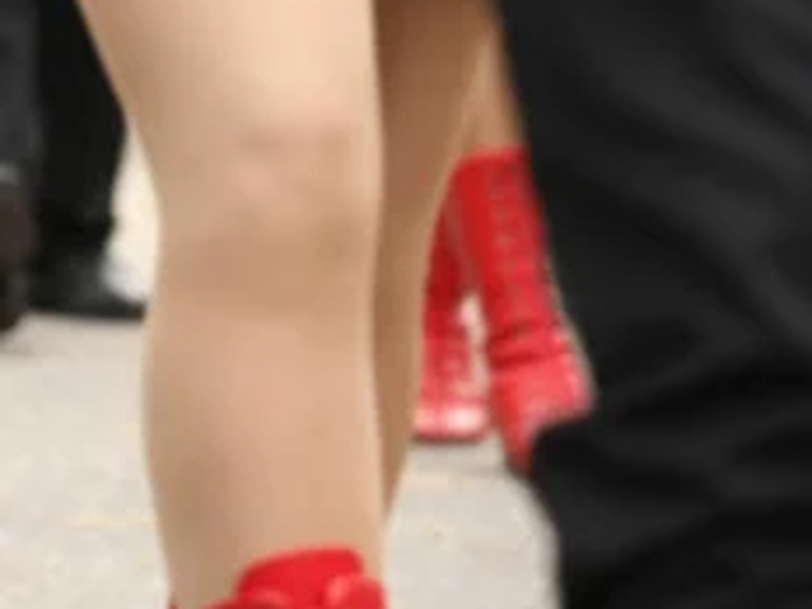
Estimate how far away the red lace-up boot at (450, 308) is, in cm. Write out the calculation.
Edge pixels: (447, 202), (445, 445)
Actual span across the line of sight: about 28.7 cm
Span in the image = sqrt((447 - 445)^2 + (445 - 202)^2) = 243 px
Focal length: about 7980 px
Depth = focal length * actual span / span in the image = 7980 * 28.7 / 243 = 942.5 cm
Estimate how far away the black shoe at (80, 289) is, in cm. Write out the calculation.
Edge pixels: (28, 291), (145, 298)
Actual span across the line of sight: about 17.2 cm
Span in the image = sqrt((145 - 28)^2 + (298 - 291)^2) = 117 px
Depth = focal length * actual span / span in the image = 7980 * 17.2 / 117 = 1173.1 cm
